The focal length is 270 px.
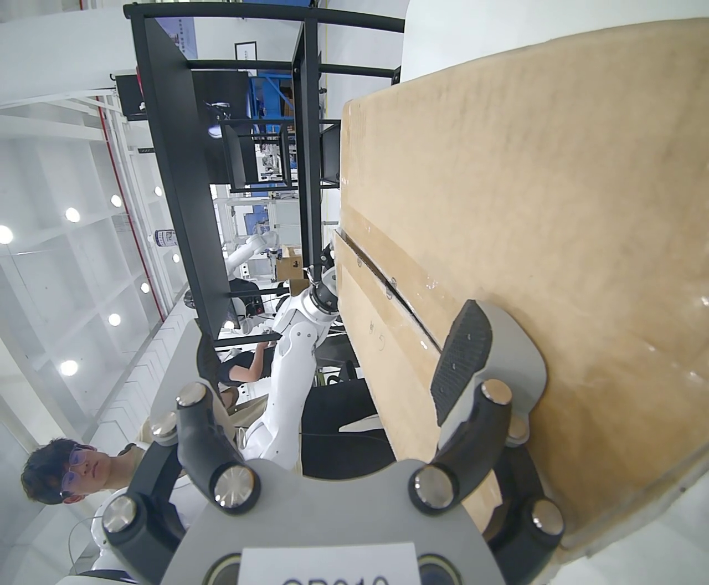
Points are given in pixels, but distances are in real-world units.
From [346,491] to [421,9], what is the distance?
551mm

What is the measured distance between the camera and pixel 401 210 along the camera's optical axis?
157 millimetres

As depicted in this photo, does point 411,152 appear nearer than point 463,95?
No

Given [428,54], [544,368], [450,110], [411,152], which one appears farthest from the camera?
[428,54]

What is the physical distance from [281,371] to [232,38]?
371.5cm

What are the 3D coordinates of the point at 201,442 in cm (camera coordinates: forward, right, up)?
(6.7, -3.6, -3.8)

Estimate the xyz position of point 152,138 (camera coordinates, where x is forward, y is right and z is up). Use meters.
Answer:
(0.542, -0.410, 0.328)

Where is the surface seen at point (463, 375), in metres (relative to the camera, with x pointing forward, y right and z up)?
(0.084, 0.037, -0.026)

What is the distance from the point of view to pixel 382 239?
190mm

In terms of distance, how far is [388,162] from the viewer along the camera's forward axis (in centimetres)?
16.8

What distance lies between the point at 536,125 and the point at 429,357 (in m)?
0.112

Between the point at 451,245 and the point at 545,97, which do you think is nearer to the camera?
the point at 545,97

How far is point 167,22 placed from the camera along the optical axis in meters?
2.451

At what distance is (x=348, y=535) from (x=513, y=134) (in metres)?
0.110

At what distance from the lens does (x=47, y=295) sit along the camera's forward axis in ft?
11.680

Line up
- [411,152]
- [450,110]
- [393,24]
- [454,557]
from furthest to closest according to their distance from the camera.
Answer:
[393,24], [411,152], [450,110], [454,557]

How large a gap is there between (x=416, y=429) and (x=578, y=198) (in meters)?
0.152

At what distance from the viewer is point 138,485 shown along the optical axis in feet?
0.219

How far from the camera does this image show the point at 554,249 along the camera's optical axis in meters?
0.071

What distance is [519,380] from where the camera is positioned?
0.253 ft

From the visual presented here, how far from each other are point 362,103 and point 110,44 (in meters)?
4.250

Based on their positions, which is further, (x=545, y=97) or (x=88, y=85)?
(x=88, y=85)

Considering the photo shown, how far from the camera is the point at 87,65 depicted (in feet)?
8.350
